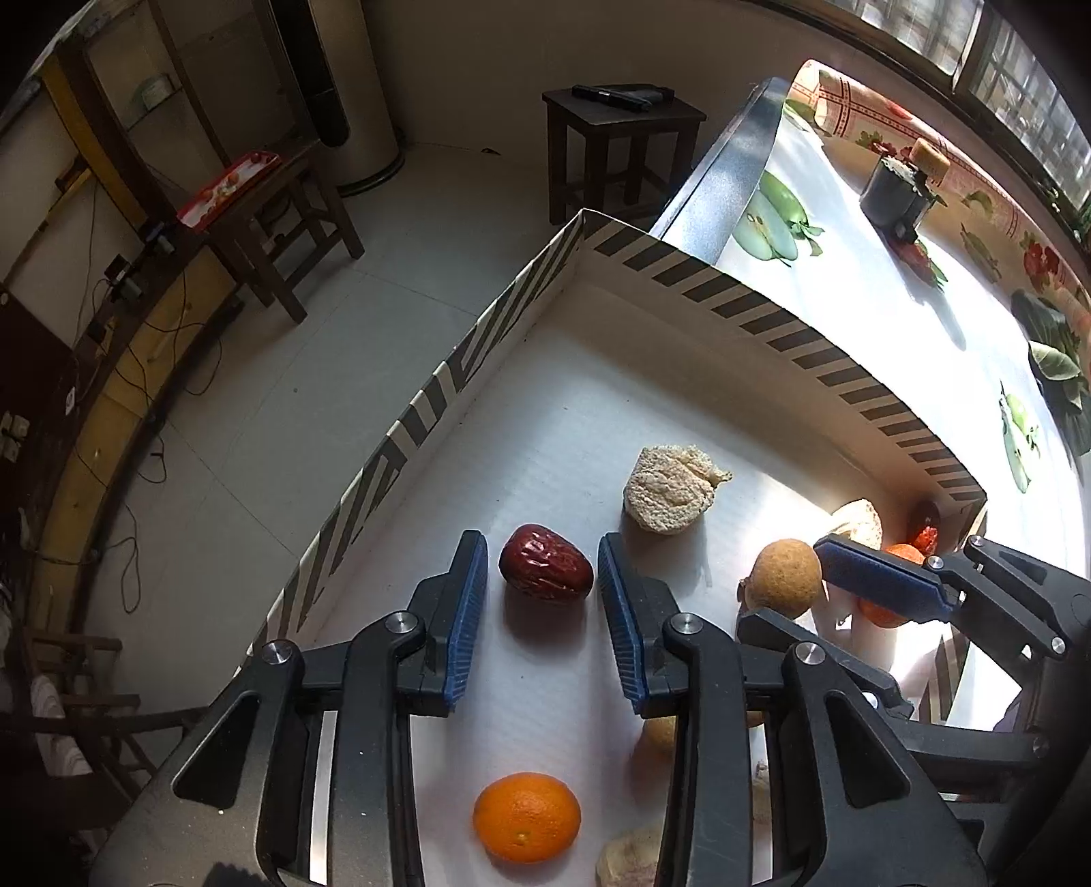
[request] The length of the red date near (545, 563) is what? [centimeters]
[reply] 2.8cm
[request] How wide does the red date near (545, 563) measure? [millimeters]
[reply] 19mm
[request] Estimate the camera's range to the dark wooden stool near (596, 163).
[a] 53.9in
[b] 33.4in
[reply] b
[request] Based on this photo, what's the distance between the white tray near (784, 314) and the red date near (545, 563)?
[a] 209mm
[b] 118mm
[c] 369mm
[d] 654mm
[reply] b
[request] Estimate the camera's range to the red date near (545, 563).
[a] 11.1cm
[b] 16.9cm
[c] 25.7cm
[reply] a
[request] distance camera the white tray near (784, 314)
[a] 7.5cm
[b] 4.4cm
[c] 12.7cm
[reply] c
